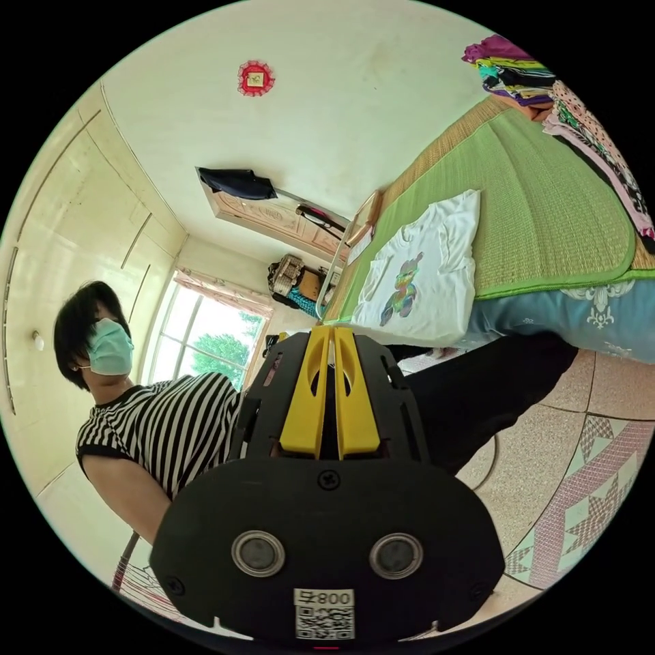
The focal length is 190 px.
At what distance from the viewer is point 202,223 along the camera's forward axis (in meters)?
2.443

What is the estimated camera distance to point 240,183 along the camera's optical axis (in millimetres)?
1319

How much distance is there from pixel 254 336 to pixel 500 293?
146.03 inches

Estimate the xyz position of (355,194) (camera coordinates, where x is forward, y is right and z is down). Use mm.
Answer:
(1333, 196, -1131)

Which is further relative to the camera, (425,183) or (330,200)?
(330,200)

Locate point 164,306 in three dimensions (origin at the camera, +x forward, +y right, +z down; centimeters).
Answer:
(298.5, -337.5, -53.5)

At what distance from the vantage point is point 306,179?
1.290m

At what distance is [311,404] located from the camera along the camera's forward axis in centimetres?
7.3

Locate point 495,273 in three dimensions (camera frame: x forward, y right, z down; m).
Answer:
(0.294, 0.329, -0.121)

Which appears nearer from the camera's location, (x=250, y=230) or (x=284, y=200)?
(x=284, y=200)

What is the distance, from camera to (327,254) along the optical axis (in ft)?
8.624

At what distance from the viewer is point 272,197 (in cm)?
149.2

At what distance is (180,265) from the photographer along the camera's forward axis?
2932mm

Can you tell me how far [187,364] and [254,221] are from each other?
9.907 ft

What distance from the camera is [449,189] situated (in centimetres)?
50.8

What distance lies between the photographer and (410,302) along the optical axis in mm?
547

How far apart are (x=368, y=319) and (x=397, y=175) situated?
1.107m

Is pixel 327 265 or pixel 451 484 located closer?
pixel 451 484

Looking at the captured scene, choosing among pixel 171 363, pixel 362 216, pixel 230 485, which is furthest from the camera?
pixel 171 363

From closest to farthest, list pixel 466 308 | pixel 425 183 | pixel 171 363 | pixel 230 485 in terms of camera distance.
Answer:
pixel 230 485, pixel 466 308, pixel 425 183, pixel 171 363

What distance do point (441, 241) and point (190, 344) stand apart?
4.211 m

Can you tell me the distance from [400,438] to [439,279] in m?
0.505

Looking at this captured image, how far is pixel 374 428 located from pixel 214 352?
4.036 meters
